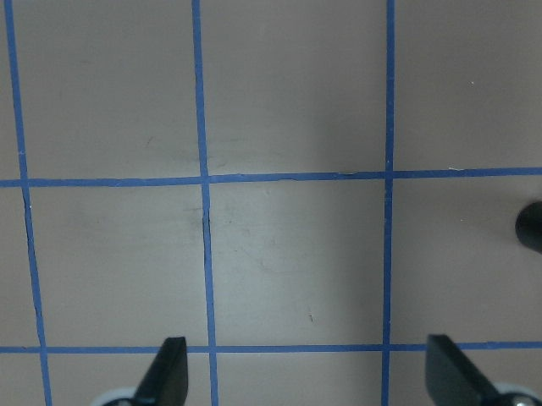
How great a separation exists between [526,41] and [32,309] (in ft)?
2.427

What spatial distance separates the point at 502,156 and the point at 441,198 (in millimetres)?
92

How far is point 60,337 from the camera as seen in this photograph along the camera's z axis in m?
0.550

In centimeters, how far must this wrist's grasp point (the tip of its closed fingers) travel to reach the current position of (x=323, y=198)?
36.3

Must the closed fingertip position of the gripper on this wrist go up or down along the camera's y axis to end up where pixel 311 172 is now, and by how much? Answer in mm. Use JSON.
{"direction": "up", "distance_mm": 97}

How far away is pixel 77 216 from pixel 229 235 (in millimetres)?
206

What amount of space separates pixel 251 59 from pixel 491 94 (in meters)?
0.305

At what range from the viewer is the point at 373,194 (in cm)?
51.2

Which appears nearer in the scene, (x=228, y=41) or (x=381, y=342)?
(x=228, y=41)

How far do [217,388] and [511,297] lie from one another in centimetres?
42.3

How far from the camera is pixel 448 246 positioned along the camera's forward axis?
519 mm

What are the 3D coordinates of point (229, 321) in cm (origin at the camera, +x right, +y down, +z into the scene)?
(-6.2, 16.5, 54.0)

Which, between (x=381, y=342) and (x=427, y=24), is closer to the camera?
(x=427, y=24)

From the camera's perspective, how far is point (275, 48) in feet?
1.610

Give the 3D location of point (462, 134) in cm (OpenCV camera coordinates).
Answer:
(24.0, -8.6, 49.9)

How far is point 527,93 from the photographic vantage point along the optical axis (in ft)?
1.608

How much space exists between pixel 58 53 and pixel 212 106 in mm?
207

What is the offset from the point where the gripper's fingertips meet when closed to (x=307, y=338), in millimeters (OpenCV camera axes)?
(34, 130, 380)

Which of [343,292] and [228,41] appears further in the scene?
[343,292]

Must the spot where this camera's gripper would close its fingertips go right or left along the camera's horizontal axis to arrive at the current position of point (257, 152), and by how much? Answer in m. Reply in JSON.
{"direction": "left", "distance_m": 0.034}

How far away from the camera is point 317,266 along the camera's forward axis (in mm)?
527

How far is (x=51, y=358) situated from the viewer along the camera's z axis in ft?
1.819

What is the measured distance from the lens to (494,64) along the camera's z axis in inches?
19.16

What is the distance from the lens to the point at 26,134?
0.513 m

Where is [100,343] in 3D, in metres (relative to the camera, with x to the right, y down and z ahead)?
(-0.245, 0.199, 0.549)
